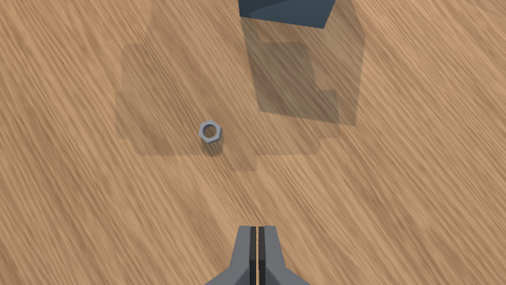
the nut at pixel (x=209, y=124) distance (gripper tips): 8.0 centimeters.
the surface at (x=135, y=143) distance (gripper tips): 10.4 centimeters.
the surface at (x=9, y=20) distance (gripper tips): 22.5 centimeters.
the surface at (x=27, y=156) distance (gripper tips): 16.0 centimeters.
